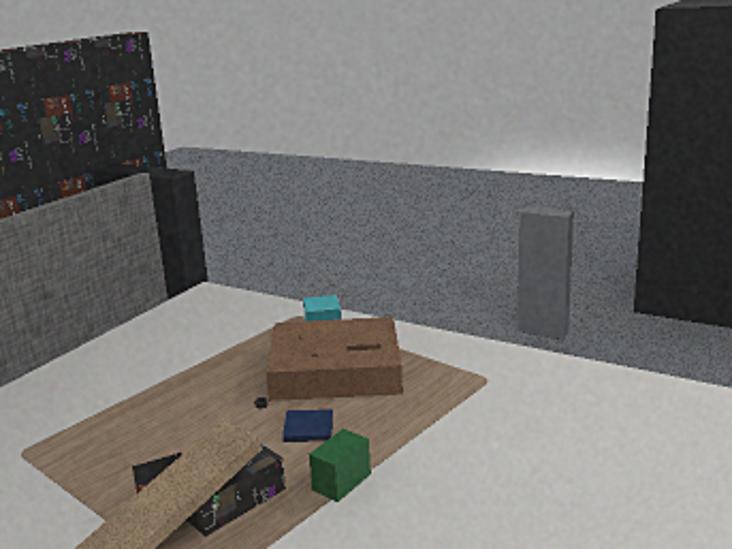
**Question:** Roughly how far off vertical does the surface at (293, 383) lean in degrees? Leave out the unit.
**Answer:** 1

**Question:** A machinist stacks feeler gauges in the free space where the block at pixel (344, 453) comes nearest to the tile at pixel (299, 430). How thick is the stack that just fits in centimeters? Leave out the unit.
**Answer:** 5.1

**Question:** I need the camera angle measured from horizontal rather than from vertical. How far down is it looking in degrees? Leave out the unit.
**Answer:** 21

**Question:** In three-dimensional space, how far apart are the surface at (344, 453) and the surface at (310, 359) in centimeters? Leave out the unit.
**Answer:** 23.7

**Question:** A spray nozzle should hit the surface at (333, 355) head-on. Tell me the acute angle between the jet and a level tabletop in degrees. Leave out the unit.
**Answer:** 90

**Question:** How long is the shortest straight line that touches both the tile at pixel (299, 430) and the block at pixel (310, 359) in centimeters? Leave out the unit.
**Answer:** 4.1

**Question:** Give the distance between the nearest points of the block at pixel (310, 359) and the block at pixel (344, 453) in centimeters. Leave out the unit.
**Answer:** 15.3

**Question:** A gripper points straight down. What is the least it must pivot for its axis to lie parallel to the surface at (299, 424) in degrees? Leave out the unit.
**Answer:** 90

